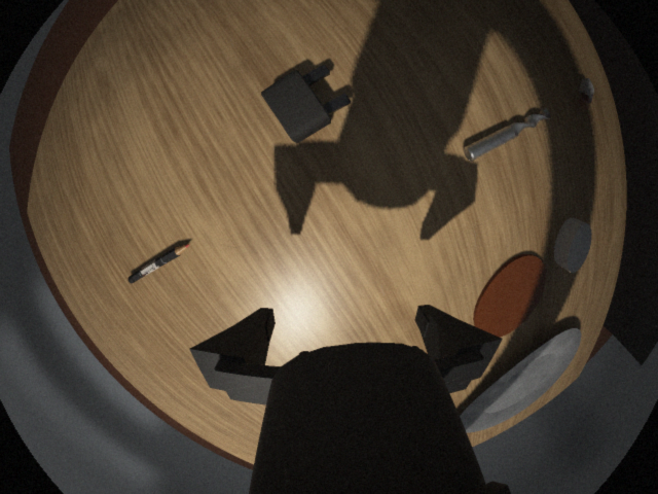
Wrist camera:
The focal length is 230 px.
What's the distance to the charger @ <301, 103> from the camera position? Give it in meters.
0.100 m
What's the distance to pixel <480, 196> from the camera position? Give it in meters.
0.132 m
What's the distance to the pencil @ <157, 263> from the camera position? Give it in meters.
0.153 m
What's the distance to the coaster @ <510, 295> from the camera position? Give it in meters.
0.158 m
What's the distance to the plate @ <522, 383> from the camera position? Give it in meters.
0.222 m
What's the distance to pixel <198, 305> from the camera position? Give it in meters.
0.175 m
